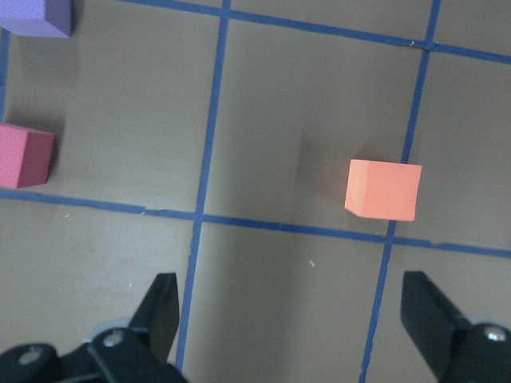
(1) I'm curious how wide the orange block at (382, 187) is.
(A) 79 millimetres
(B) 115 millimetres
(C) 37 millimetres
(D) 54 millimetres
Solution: A
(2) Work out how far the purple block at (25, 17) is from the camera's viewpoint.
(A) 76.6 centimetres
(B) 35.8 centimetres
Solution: B
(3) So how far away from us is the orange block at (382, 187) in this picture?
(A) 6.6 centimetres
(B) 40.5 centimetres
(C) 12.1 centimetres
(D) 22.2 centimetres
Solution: B
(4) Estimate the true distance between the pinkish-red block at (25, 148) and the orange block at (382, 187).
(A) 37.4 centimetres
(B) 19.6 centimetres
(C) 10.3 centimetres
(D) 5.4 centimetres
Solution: A
